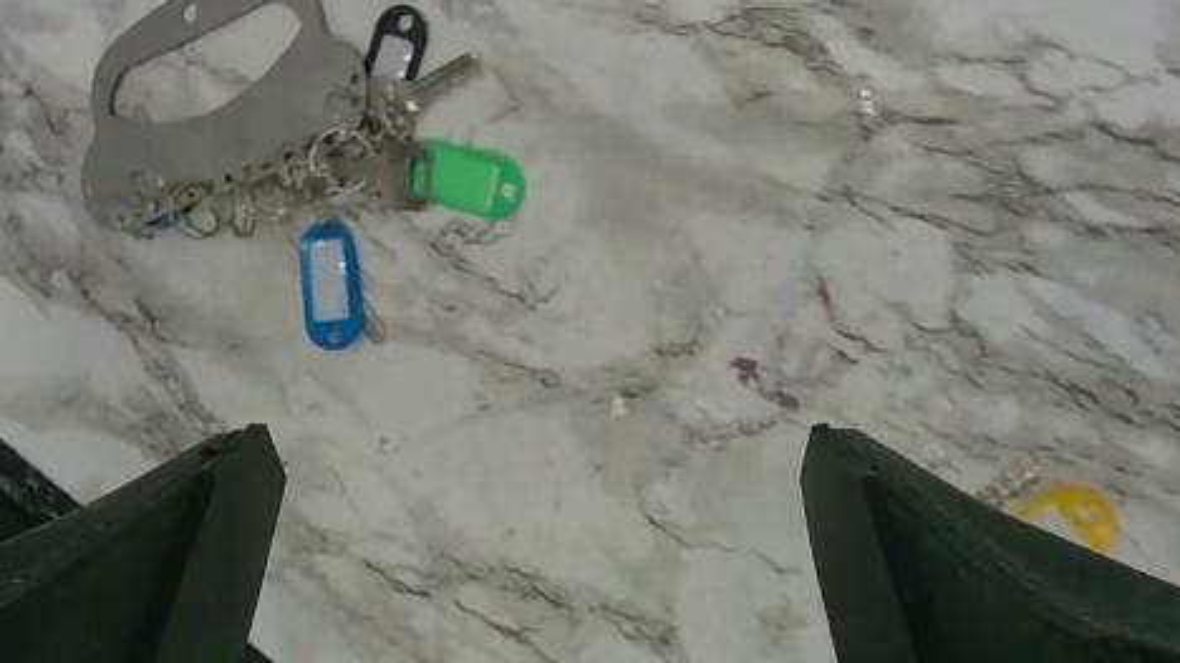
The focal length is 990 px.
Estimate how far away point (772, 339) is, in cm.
31.2
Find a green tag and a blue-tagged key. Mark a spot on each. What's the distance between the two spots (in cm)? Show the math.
Green tag: pixel (467, 180), depth ≈ 34.9 cm
Blue-tagged key: pixel (331, 276), depth ≈ 37.3 cm
Gap in the image plane ≈ 6.3 cm
Depth gap = 37.3 - 34.9 = 2.4 cm
Straight-line distance = √(gap in the image plane² + depth gap²) = √(6.3² + 2.4²) = 6.7 cm
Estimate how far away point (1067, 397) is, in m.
0.279
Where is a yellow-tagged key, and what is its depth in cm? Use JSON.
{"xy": [1082, 507], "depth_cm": 28.0}
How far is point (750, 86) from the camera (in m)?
0.307
